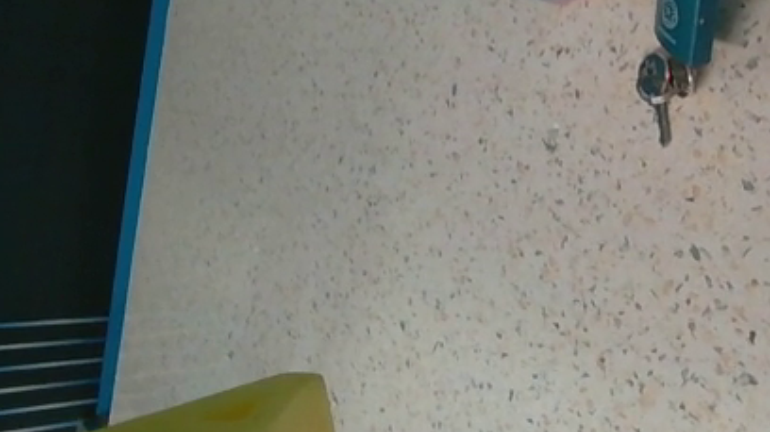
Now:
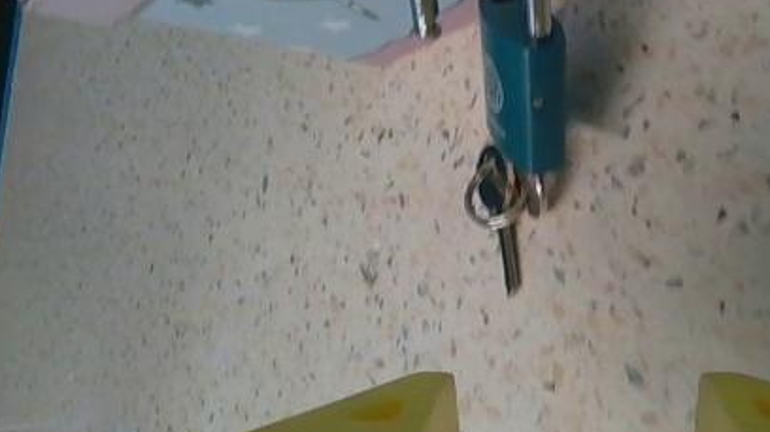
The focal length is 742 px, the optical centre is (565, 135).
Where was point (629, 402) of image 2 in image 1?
[744, 202]
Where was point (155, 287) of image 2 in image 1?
[345, 173]
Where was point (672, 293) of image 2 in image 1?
out of view
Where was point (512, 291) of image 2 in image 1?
[664, 144]
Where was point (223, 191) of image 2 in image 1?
[413, 98]
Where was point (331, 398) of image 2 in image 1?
[518, 230]
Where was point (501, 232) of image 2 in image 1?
[658, 107]
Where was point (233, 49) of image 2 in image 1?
out of view
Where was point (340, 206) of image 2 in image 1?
[524, 101]
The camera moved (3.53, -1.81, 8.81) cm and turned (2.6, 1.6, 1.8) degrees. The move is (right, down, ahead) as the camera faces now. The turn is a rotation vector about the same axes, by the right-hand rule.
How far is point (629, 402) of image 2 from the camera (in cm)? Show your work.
In image 1: (744, 202)
Lens distortion: small
Without the rotation = (744, 202) rotated by (-2.6, -1.6, -1.8) degrees = (726, 230)
Parallax in y = 230 - 402 = -172 px
Pixels from centre = 230 - 135 = 95 px
Depth = (focal length * move down - pixels from centre * move ahead) / parallax = (742 * (-1.81) - 95 * 8.81) / (-172) = (-1343.02 - 836.95) / (-172) = -2179.97 / (-172) = 12.7 cm
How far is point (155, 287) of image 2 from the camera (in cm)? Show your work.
In image 1: (345, 173)
Lens distortion: small
Without the rotation = (345, 173) rotated by (-2.6, -1.6, -1.8) degrees = (323, 215)
Parallax in x = 323 - 155 = 168 px
Pixels from centre = 323 - 565 = -242 px
Depth = (focal length * move right - pixels from centre * move ahead) / parallax = (742 * 3.53 - (-242) * 8.81) / 168 = (2619.26 - (-2132.02)) / 168 = 4751.28 / 168 = 28.3 cm
